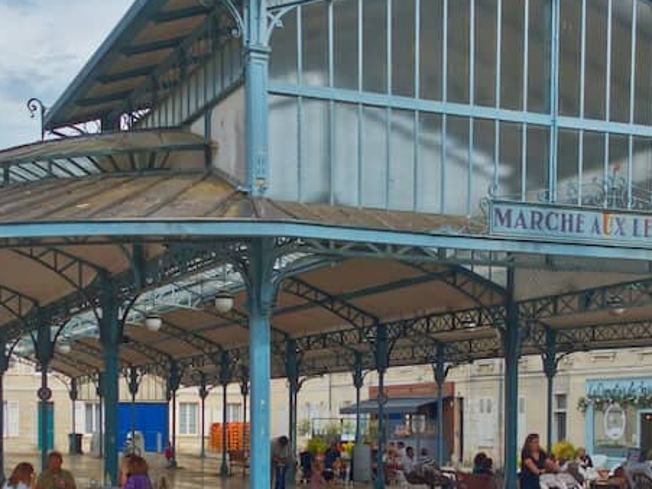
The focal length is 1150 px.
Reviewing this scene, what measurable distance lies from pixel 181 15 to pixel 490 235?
5001 millimetres

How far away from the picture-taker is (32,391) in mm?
58161

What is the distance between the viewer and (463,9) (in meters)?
15.0

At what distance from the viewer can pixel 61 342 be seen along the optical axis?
3209 centimetres

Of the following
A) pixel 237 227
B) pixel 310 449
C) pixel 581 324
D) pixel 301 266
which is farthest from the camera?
pixel 310 449

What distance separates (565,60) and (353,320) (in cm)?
953

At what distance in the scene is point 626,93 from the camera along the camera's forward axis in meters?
16.1

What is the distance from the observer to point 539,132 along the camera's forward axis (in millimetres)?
15415

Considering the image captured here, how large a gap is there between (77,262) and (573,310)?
27.7ft

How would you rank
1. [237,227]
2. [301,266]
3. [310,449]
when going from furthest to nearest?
1. [310,449]
2. [301,266]
3. [237,227]

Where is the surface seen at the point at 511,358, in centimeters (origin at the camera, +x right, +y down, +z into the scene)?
(326, 200, 2032)

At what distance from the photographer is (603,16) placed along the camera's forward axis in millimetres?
15964

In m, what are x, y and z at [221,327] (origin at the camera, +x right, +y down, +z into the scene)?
(-2.62, 2.09, 29.01)

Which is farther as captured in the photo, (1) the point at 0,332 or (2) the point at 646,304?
(1) the point at 0,332

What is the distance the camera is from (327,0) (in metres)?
14.1

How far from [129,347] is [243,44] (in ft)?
85.2

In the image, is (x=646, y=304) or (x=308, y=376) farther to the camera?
(x=308, y=376)

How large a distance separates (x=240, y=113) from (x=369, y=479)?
17126 mm

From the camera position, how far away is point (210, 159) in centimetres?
1517

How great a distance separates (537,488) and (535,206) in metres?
4.67

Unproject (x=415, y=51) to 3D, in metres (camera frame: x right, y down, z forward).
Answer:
(1.14, -2.46, 14.67)

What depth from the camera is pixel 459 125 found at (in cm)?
1492

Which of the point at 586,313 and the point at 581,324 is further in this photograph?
the point at 581,324
